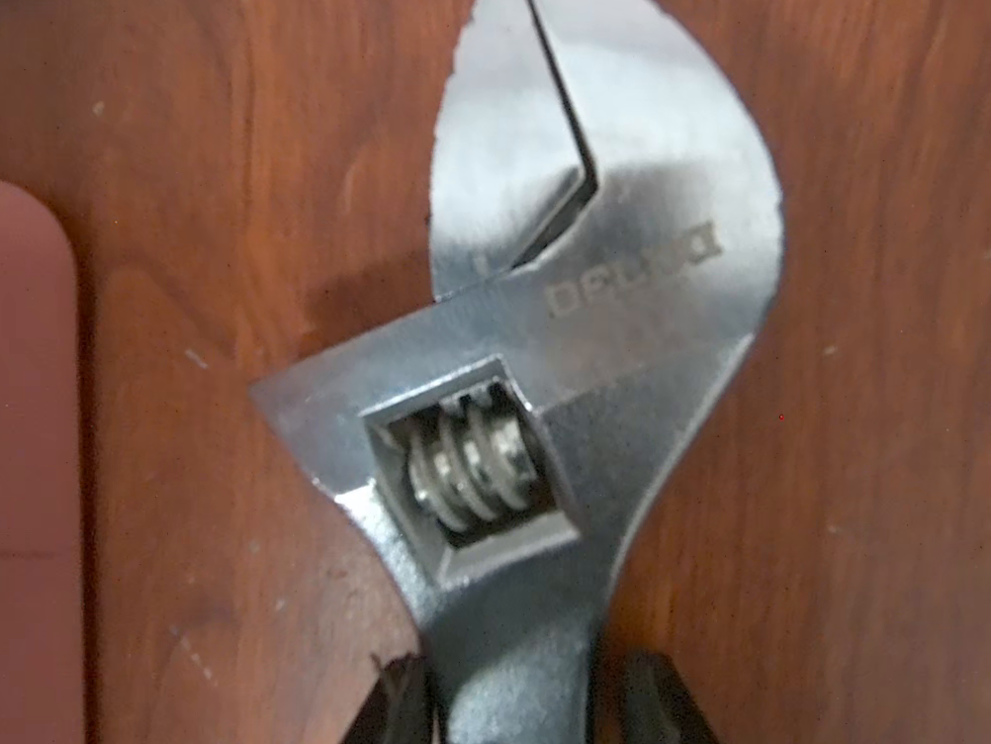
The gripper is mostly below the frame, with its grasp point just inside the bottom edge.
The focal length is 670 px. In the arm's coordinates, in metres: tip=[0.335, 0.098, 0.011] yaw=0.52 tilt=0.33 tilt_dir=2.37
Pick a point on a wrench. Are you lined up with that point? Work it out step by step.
Wrench: at (494, 426)
Spot straight below the gripper: (542, 703)
Error right in the image: about -0.005 m
Error up in the image: about 0.042 m
Image right, in the arm's axes = (cos(yaw), sin(yaw)) = (cos(0.52), sin(0.52)) = (0.868, 0.497)
Image up, in the arm's axes = (-sin(yaw), cos(yaw)) = (-0.497, 0.868)
Move = error right * image right + error up * image up = -0.005 * (0.868, 0.497) + 0.042 * (-0.497, 0.868) = (-0.025, 0.034) m
Target = tip + move = (0.335, 0.098) + (-0.025, 0.034) = (0.310, 0.132) m
Distance to move = sqrt((-0.025)^2 + 0.034^2) = 0.042 m
Lined up (within 0.02 m)? 0.042 >= 0.02, so no
